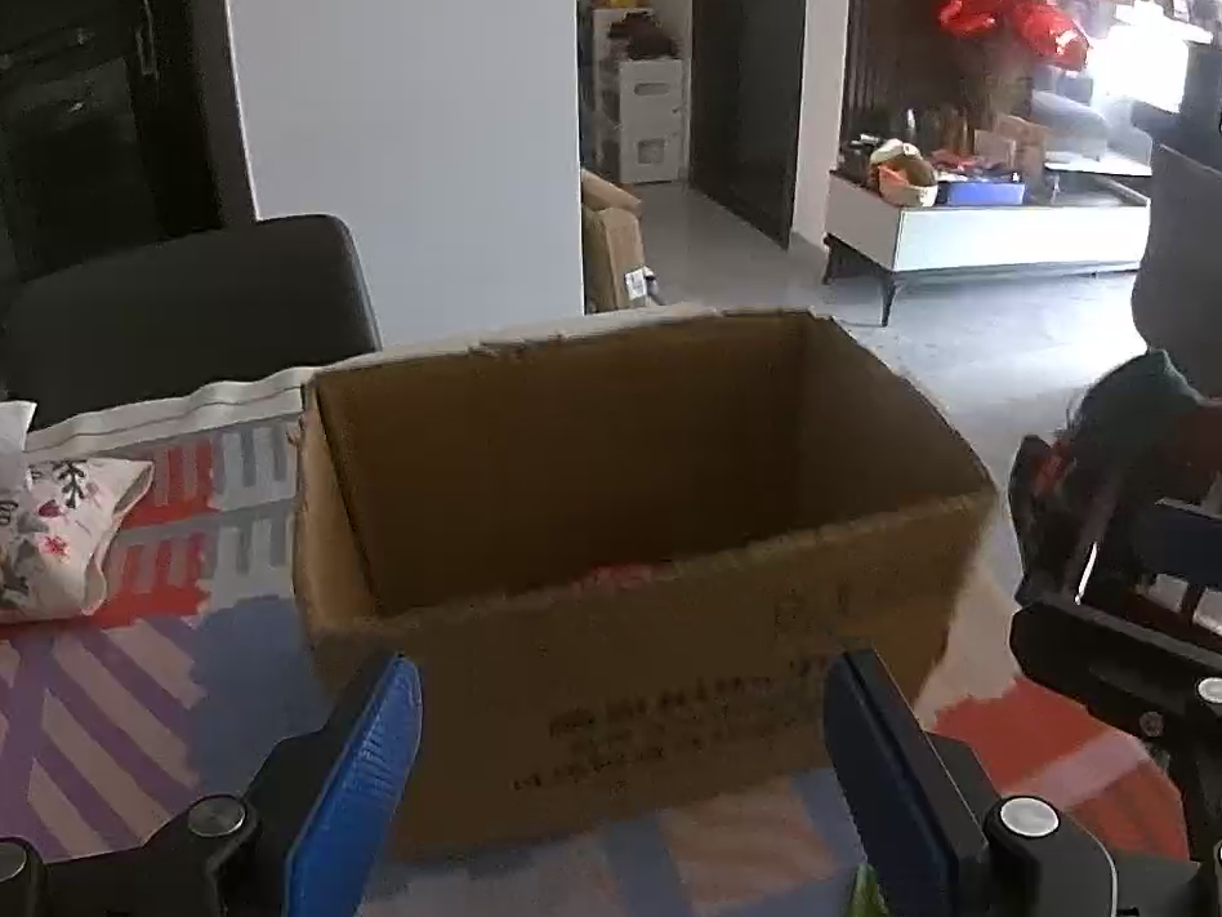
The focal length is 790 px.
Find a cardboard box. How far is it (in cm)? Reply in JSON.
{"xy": [619, 547], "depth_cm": 40.1}
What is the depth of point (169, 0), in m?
1.015
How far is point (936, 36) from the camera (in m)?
2.177
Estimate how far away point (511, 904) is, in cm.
27.4
